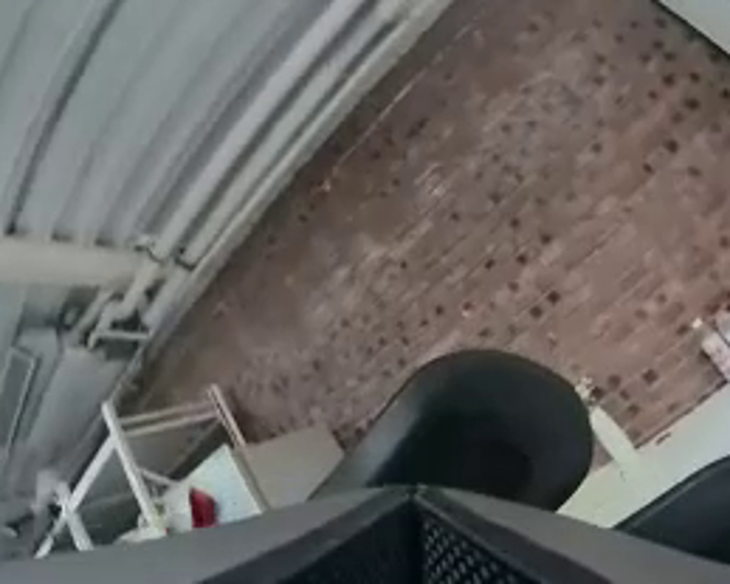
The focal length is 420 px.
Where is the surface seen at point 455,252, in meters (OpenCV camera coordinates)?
(0.347, -0.154, 1.611)

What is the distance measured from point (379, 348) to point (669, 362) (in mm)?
1111

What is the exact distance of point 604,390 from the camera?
1.29 metres

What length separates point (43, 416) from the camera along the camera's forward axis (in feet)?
8.49

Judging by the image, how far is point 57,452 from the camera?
3077 millimetres

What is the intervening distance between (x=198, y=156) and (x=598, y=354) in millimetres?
2083

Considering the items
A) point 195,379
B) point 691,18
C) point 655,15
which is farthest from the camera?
point 195,379

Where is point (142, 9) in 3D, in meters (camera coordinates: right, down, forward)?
(-0.877, -1.067, 1.382)

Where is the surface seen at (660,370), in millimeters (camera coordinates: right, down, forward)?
(967, 267, 1195)

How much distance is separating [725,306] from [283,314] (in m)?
1.83

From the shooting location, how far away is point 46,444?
288.4 centimetres

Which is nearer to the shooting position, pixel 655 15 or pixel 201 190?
pixel 655 15

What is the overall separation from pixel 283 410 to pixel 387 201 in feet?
3.69

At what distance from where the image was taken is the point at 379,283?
70.69 inches

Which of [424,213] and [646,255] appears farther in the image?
[424,213]

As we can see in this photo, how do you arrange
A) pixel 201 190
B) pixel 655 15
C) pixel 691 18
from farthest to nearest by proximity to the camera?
pixel 201 190
pixel 655 15
pixel 691 18

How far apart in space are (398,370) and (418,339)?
159 mm

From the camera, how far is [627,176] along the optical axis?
1.27m

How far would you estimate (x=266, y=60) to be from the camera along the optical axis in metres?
1.88

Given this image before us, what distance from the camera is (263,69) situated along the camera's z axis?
1.91 metres

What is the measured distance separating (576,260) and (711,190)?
0.52m

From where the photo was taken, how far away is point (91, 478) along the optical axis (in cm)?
186.5

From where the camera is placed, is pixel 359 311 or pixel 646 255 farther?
pixel 359 311
